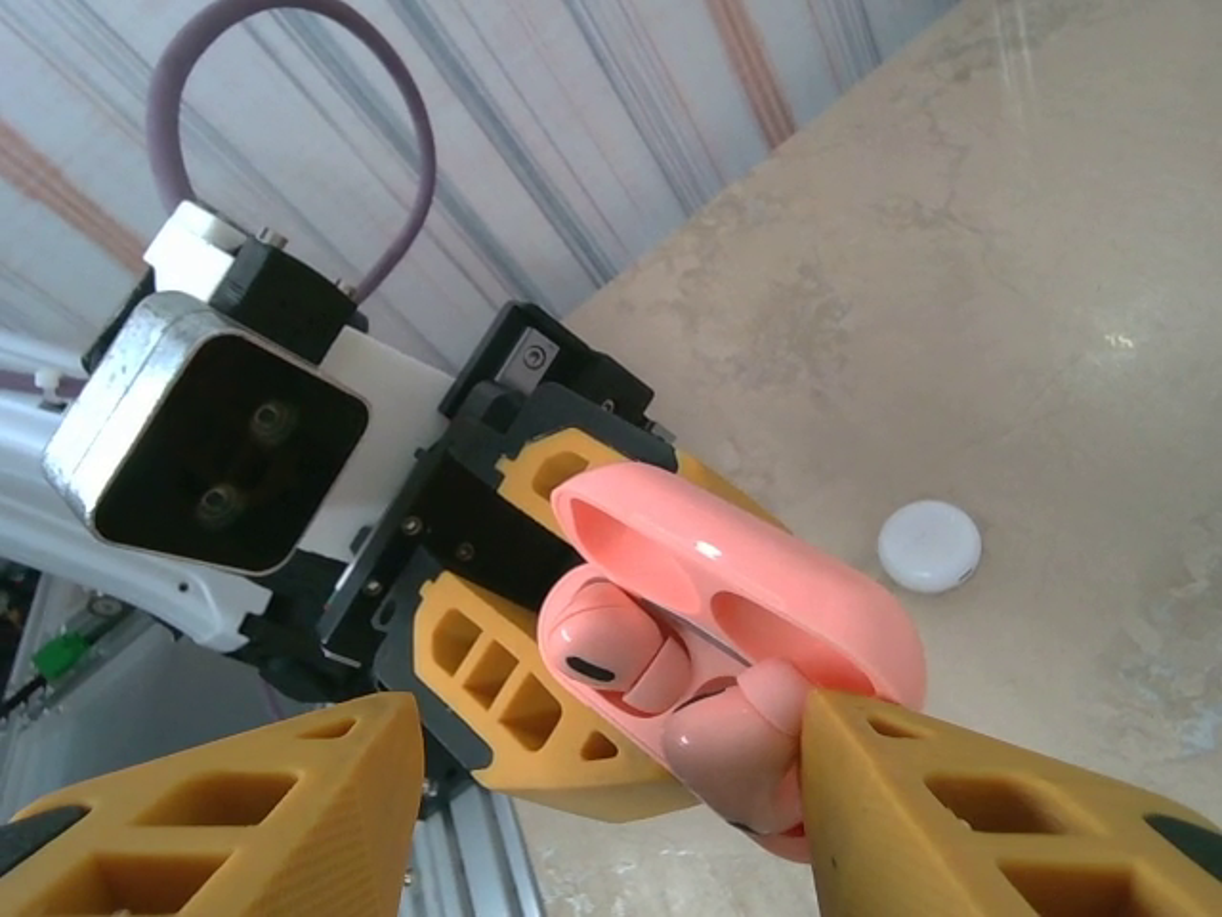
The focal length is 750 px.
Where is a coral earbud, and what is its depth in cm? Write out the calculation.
Location: (608, 644)
Edge pixels: (563, 611), (683, 693)
Size in the image = sqrt((683 - 563)^2 + (693 - 611)^2) = 145 px
True size ≈ 2.2 cm
Depth = focal length * true size / size in the image = 750 * 2.2 / 145 = 11.4 cm
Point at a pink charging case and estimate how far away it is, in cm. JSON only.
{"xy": [739, 597], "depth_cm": 10.2}
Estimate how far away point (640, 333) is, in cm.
63.7
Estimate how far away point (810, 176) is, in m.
0.64
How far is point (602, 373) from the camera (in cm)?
19.0
